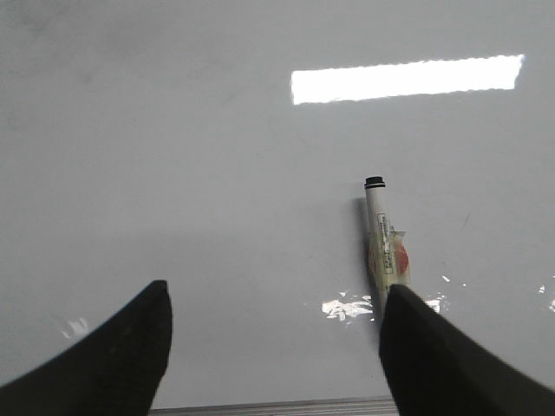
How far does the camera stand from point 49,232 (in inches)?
13.56

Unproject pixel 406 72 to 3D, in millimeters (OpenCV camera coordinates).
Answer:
(110, -101, 368)

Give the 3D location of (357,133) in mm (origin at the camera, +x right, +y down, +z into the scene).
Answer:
(67, -48, 359)

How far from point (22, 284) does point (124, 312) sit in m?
0.301

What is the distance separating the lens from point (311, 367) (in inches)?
12.69

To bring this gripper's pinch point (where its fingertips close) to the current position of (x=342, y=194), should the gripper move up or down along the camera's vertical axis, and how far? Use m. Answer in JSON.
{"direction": "up", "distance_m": 0.030}

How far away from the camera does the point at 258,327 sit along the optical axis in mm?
328

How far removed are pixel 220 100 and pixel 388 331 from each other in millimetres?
290

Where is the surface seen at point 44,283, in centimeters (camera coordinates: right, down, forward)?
(-18.2, 7.3, 33.7)

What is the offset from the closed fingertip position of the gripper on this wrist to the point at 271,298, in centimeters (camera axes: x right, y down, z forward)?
(-0.4, 5.1, 21.6)

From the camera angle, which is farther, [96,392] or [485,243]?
[485,243]

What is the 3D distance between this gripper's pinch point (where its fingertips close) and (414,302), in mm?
36

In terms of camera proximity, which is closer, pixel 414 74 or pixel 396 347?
pixel 396 347

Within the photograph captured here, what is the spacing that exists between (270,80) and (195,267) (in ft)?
0.555

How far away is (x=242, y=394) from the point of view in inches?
12.54

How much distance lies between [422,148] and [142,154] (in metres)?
0.232

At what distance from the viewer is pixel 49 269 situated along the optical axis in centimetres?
33.9

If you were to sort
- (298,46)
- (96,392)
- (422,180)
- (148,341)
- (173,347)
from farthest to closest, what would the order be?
(298,46) → (422,180) → (173,347) → (148,341) → (96,392)

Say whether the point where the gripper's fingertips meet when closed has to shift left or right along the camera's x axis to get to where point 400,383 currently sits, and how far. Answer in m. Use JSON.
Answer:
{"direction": "right", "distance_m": 0.029}

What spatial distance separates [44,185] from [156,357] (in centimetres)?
30.0

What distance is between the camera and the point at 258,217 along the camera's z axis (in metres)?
0.345

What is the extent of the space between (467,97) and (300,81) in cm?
14.2

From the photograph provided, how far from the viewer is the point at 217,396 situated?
0.318 m

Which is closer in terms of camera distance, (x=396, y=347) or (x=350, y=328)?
(x=396, y=347)

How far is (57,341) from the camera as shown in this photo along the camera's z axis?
12.91 inches

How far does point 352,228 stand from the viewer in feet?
1.126

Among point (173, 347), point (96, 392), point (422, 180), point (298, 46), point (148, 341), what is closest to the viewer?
point (96, 392)
